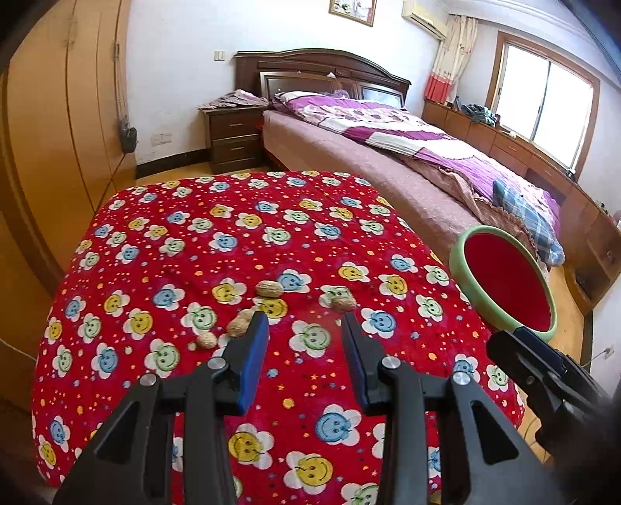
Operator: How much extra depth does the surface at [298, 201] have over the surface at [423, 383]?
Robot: 32.8 centimeters, approximately.
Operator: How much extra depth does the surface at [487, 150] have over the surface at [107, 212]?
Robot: 172.0 centimeters, approximately.
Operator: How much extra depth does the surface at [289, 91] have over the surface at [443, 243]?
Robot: 101.7 centimeters, approximately.
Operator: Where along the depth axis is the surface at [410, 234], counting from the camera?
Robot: 35.4 centimeters from the camera.
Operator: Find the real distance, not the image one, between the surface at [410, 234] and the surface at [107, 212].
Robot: I get 55.0 centimeters.
